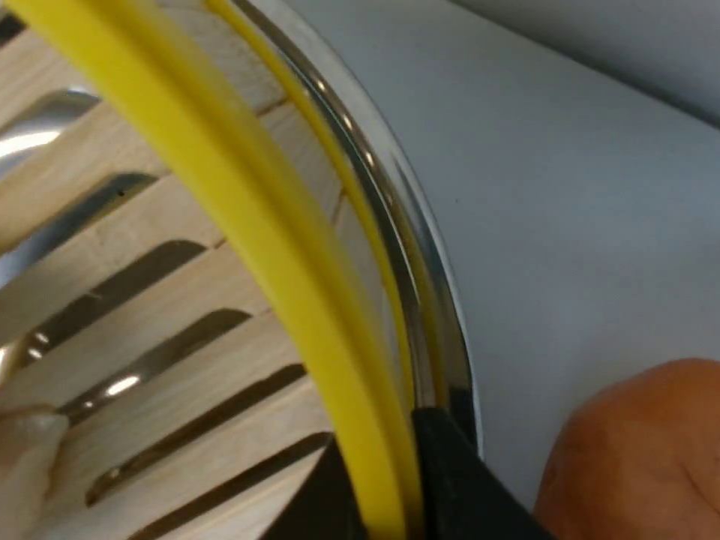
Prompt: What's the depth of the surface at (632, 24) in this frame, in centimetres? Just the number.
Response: 18.8

